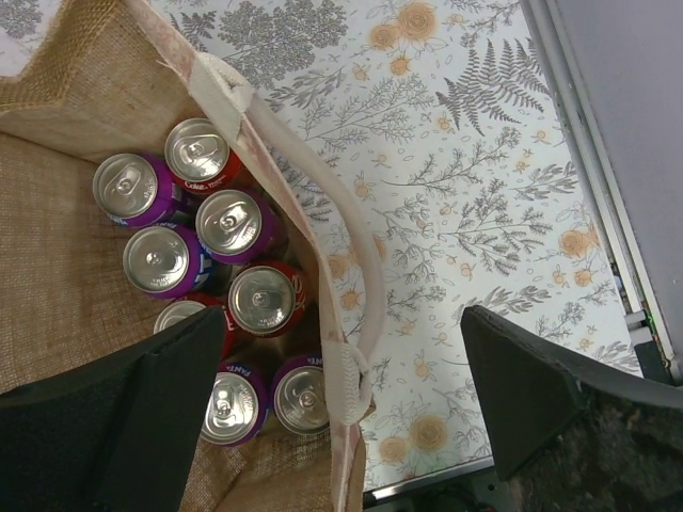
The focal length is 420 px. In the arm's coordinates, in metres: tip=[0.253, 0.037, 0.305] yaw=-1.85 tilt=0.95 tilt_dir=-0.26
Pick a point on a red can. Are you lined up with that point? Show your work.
Red can: pixel (269, 293)
Spot straight below the gripper: (351, 298)
Error right in the picture ≈ -0.064 m
Error up in the picture ≈ 0.006 m
Picture right, in the arm's axes = (cos(yaw), sin(yaw)) = (cos(-1.85), sin(-1.85)) = (-0.276, -0.961)
Picture up, in the arm's axes = (-sin(yaw), cos(yaw)) = (0.961, -0.276)
Move = error right × picture right + error up × picture up = -0.064 × (-0.276, -0.961) + 0.006 × (0.961, -0.276) = (0.023, 0.060) m
Target = tip + move = (0.253, 0.037) + (0.023, 0.060) = (0.276, 0.097) m
Distance to move = √(0.023² + 0.060²) = 0.064 m
Lined up (within 0.02 m)? 0.064 ≥ 0.02, so no
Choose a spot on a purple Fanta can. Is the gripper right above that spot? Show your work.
Purple Fanta can: pixel (238, 226)
Spot straight below the gripper: (351, 298)
Error right in the picture ≈ -0.090 m
Error up in the picture ≈ 0.060 m
Picture right, in the arm's axes = (cos(yaw), sin(yaw)) = (cos(-1.85), sin(-1.85)) = (-0.276, -0.961)
Picture up, in the arm's axes = (-sin(yaw), cos(yaw)) = (0.961, -0.276)
Move = error right × picture right + error up × picture up = -0.090 × (-0.276, -0.961) + 0.060 × (0.961, -0.276) = (0.082, 0.070) m
Target = tip + move = (0.253, 0.037) + (0.082, 0.070) = (0.335, 0.107) m
Distance to move = √(0.082² + 0.070²) = 0.108 m
Lined up (within 0.02 m)? 0.108 ≥ 0.02, so no
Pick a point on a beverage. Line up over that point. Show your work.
Beverage: pixel (136, 192)
Spot straight below the gripper: (351, 298)
Error right in the picture ≈ -0.176 m
Error up in the picture ≈ 0.089 m
Picture right, in the arm's axes = (cos(yaw), sin(yaw)) = (cos(-1.85), sin(-1.85)) = (-0.276, -0.961)
Picture up, in the arm's axes = (-sin(yaw), cos(yaw)) = (0.961, -0.276)
Move = error right × picture right + error up × picture up = -0.176 × (-0.276, -0.961) + 0.089 × (0.961, -0.276) = (0.134, 0.145) m
Target = tip + move = (0.253, 0.037) + (0.134, 0.145) = (0.387, 0.182) m
Distance to move = √(0.134² + 0.145²) = 0.197 m
Lined up before the move (within 0.02 m)? 0.197 ≥ 0.02, so no
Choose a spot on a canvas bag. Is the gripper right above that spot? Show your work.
Canvas bag: pixel (112, 79)
Spot straight below the gripper: (351, 298)
Error right in the picture ≈ -0.143 m
Error up in the picture ≈ 0.136 m
Picture right, in the arm's axes = (cos(yaw), sin(yaw)) = (cos(-1.85), sin(-1.85)) = (-0.276, -0.961)
Picture up, in the arm's axes = (-sin(yaw), cos(yaw)) = (0.961, -0.276)
Move = error right × picture right + error up × picture up = -0.143 × (-0.276, -0.961) + 0.136 × (0.961, -0.276) = (0.170, 0.100) m
Target = tip + move = (0.253, 0.037) + (0.170, 0.100) = (0.423, 0.137) m
Distance to move = √(0.170² + 0.100²) = 0.197 m
Lined up (within 0.02 m)? 0.197 ≥ 0.02, so no
